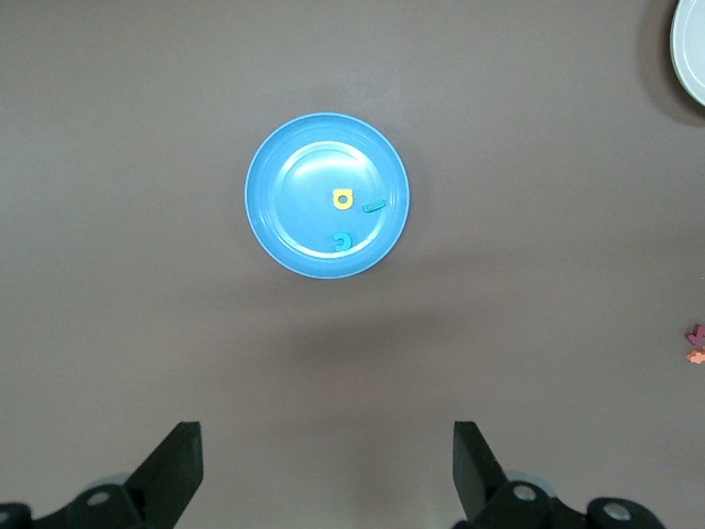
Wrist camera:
Please state the horizontal and vertical adjustment that aligns the gripper's axis with the blue plate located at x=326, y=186.
(A) right: 2.7 cm; up: 13.2 cm
(B) left: 2.7 cm; up: 13.2 cm
(C) right: 2.7 cm; down: 13.2 cm
(D) left: 2.7 cm; down: 13.2 cm
B
Along the approach direction, how far is the blue plate past the fingertips?
(A) 54.0 cm
(B) 77.2 cm
(C) 26.3 cm
(D) 37.7 cm
D
